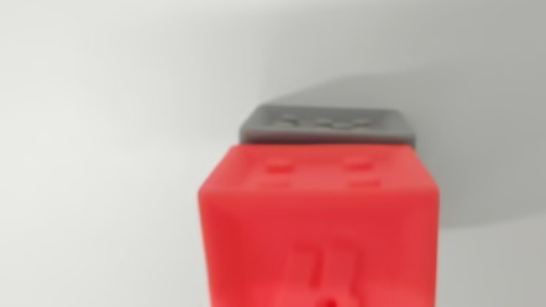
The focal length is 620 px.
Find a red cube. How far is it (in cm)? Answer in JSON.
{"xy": [321, 233], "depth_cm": 14.5}
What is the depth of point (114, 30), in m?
0.232
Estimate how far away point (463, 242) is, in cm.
25.6
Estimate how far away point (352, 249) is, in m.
0.147
